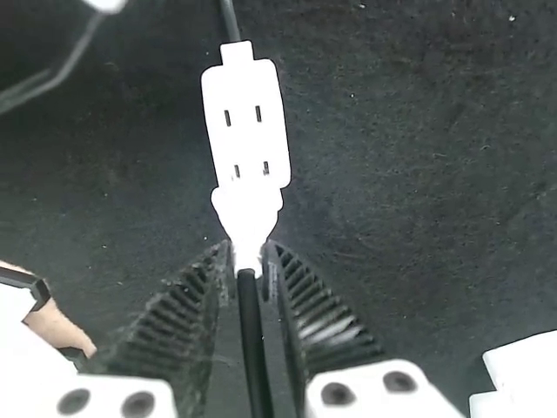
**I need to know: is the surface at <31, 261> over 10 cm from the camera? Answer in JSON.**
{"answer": true}

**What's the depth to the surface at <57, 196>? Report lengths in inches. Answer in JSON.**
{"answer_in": 7.3}

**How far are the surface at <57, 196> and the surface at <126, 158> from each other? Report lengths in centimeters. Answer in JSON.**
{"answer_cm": 4.0}

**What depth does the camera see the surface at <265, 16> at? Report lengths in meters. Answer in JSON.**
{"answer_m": 0.152}

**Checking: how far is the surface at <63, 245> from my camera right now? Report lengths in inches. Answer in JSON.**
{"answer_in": 7.7}

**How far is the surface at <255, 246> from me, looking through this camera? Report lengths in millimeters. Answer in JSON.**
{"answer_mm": 135}

